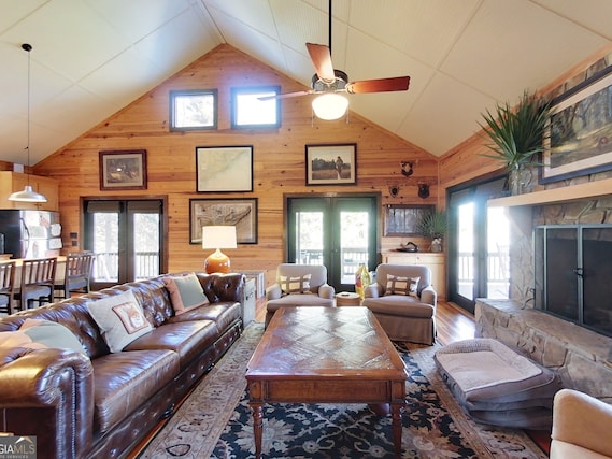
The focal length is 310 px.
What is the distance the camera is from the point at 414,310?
11.4 ft

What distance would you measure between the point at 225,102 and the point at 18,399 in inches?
233

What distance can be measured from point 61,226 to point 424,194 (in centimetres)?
745

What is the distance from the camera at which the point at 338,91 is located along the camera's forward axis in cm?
268

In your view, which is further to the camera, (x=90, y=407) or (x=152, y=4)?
(x=152, y=4)

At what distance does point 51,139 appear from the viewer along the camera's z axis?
6.17 meters

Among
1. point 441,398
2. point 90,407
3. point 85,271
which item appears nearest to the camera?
point 90,407

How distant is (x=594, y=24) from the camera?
2119 millimetres

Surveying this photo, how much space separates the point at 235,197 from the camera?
20.2 feet

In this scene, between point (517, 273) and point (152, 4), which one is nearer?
point (517, 273)

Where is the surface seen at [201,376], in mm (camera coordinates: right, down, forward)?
(-929, 1316, 2748)

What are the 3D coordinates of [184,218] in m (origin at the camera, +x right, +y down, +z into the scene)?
(-2.47, -0.22, 6.28)

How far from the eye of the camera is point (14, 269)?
12.2ft

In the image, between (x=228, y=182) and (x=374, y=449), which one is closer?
(x=374, y=449)

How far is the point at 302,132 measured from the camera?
19.7 feet

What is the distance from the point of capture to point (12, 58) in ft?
14.5

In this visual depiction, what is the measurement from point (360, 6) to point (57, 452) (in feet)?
13.8

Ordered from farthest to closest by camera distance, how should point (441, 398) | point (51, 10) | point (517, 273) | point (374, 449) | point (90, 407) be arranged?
point (51, 10) > point (517, 273) > point (441, 398) > point (374, 449) > point (90, 407)

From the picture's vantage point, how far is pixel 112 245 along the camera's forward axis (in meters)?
6.54

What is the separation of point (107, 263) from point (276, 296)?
15.1 ft

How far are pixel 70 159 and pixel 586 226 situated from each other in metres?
8.41

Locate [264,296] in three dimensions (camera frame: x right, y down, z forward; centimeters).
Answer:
(-80, 128, 590)

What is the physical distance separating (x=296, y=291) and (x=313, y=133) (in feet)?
10.8
